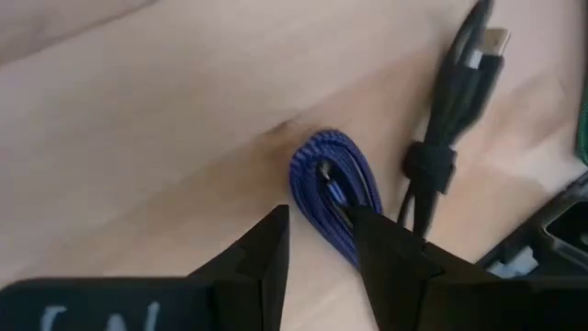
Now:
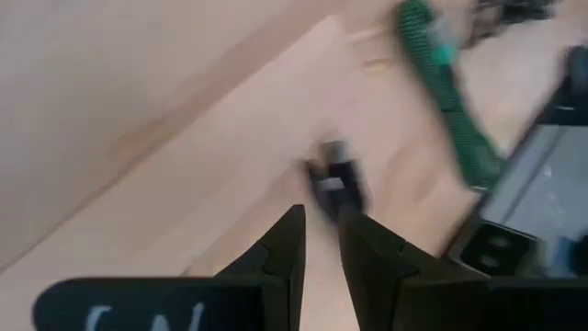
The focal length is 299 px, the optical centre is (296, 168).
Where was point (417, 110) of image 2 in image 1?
[566, 37]
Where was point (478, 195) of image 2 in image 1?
[577, 174]
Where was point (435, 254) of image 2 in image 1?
[514, 223]
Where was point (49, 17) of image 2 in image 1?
out of view
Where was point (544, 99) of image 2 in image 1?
out of view
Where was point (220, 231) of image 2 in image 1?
[330, 91]
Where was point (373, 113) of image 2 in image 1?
[524, 17]
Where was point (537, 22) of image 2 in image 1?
out of view
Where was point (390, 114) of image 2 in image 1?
[540, 28]
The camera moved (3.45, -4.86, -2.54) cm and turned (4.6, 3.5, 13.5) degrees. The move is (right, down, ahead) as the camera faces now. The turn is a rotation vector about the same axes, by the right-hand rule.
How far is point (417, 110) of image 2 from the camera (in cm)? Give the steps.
Same point in image 1: (566, 37)
Lens distortion: small
Without the rotation = (566, 37) rotated by (-4.6, -3.5, -13.5) degrees = (494, 18)
Parallax in y = 18 - 110 = -92 px
Pixels from centre = 18 - 168 = -150 px
Depth = (focal length * move down - pixels from centre * move ahead) / parallax = (299 * (-4.86) - (-150) * (-2.54)) / (-92) = (-1453.14 - 381) / (-92) = -1834.14 / (-92) = 19.9 cm
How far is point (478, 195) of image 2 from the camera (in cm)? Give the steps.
Same point in image 1: (577, 174)
Lens distortion: small
Without the rotation = (577, 174) rotated by (-4.6, -3.5, -13.5) degrees = (540, 137)
Parallax in x = 540 - 478 = 62 px
Pixels from centre = 540 - 296 = 244 px
Depth = (focal length * move right - pixels from centre * move ahead) / parallax = (299 * 3.45 - 244 * (-2.54)) / 62 = (1031.55 - (-619.76)) / 62 = 1651.31 / 62 = 26.6 cm
